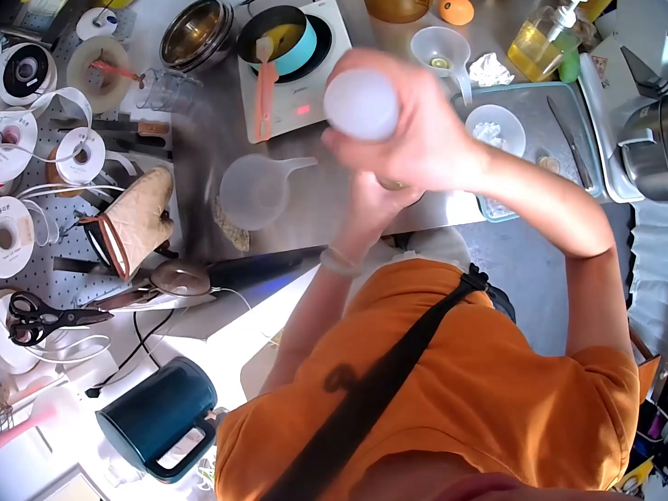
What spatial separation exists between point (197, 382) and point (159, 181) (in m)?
0.411

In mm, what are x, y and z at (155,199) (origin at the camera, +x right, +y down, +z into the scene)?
(-348, -99, 463)

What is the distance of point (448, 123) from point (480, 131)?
0.428 meters

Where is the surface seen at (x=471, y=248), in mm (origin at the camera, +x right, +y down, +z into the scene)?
(677, -10, 1266)

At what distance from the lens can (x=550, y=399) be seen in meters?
0.137

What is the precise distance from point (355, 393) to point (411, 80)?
0.728 feet

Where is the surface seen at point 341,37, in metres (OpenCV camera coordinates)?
(0.015, -0.471, 0.491)

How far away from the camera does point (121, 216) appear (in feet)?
1.266

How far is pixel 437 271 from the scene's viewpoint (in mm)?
416

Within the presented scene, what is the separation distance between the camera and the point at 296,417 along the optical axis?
19.8cm

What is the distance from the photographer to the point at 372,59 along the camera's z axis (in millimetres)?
125

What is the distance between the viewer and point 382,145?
15.0cm

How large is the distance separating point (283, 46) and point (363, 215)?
1.613 feet

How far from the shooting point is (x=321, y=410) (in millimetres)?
199

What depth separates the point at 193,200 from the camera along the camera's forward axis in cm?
76.4

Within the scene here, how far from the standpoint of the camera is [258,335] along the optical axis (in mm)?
636
